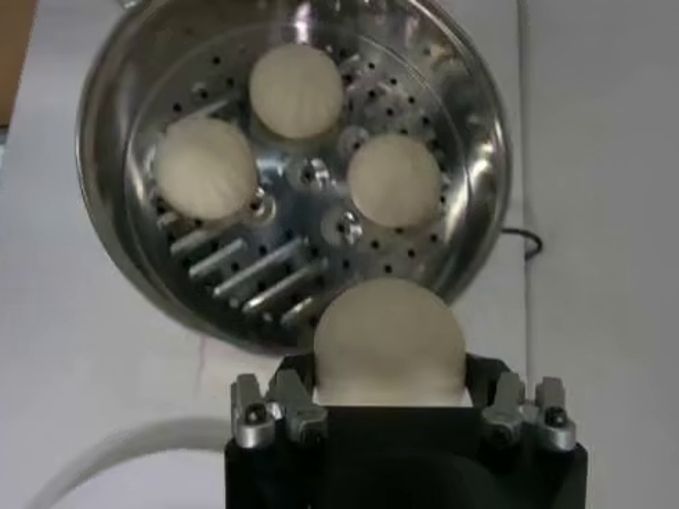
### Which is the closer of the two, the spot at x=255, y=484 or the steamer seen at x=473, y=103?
the spot at x=255, y=484

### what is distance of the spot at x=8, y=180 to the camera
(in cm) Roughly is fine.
51 cm

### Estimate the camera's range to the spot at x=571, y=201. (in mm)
577 mm

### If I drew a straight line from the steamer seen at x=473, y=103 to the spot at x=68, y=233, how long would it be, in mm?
428 mm

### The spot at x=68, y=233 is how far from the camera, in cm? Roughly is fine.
50 cm

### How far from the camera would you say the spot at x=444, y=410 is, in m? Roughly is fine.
0.16 m

